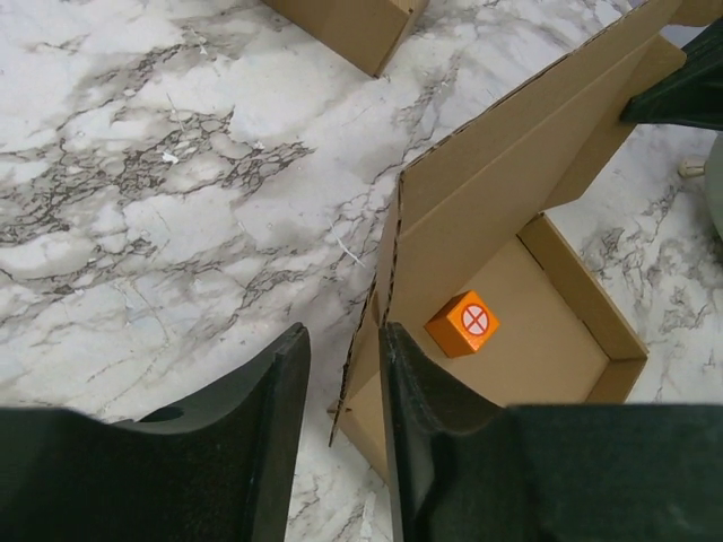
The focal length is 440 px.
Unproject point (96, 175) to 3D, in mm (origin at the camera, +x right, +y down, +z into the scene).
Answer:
(-146, -55, 237)

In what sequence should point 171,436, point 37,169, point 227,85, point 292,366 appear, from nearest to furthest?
point 171,436
point 292,366
point 37,169
point 227,85

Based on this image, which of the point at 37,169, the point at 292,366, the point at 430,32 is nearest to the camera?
the point at 292,366

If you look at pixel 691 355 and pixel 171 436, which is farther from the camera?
pixel 691 355

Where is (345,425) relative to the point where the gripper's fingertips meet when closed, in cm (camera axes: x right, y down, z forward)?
(-0.4, 6.2, 9.2)

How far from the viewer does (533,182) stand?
0.765ft

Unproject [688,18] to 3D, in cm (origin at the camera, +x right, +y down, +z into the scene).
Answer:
(14.9, -11.9, 20.2)

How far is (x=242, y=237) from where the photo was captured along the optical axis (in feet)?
0.853

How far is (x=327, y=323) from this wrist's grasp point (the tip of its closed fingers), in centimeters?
11.7

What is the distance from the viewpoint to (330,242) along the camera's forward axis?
0.930ft

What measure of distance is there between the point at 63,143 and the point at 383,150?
7.81 inches

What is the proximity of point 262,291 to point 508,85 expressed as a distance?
31.7cm

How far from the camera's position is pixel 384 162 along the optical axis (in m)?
0.323

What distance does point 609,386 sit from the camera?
31.8cm

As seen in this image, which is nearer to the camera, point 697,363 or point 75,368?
point 75,368

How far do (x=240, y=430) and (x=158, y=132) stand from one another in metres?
0.244

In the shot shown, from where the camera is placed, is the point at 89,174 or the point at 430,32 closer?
the point at 89,174

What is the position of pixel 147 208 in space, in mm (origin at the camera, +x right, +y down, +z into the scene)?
(-120, -38, 243)

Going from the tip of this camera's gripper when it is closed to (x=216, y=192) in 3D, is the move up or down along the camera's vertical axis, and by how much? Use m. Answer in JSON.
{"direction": "up", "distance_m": 0.069}

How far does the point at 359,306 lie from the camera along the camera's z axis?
0.277 meters

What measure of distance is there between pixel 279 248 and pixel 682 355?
14.66 inches

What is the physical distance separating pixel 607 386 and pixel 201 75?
353 millimetres

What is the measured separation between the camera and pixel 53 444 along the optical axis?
3.2 cm

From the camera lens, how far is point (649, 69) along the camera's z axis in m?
0.219

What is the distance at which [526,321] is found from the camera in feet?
1.039

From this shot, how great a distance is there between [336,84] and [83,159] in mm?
178

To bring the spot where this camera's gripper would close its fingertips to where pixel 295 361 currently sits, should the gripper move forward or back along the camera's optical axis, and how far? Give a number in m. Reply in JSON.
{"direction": "back", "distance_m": 0.036}
